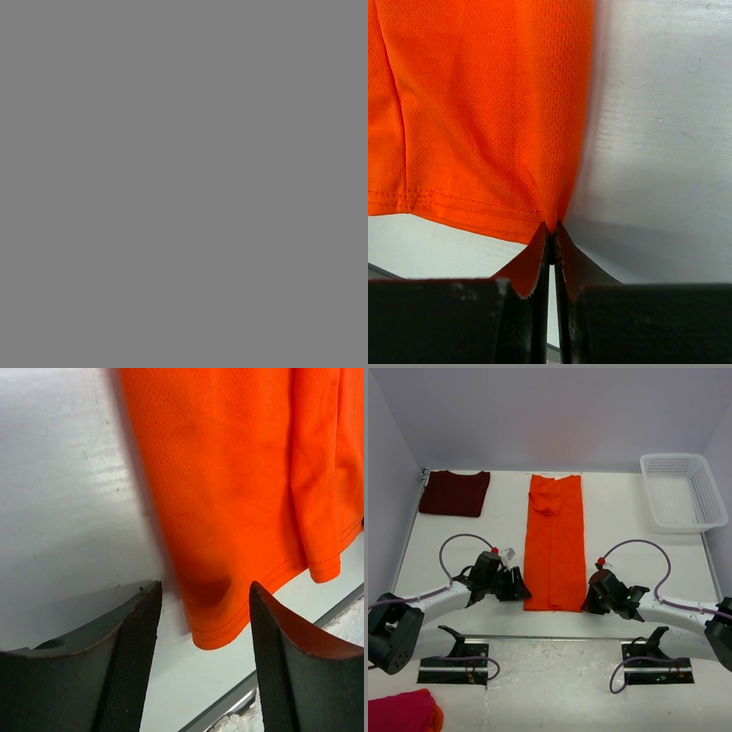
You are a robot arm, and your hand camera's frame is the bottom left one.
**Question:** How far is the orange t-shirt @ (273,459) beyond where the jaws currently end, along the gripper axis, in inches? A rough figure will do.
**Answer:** 3 inches.

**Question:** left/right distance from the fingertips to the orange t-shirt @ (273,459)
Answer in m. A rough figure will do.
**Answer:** 0.04 meters right.

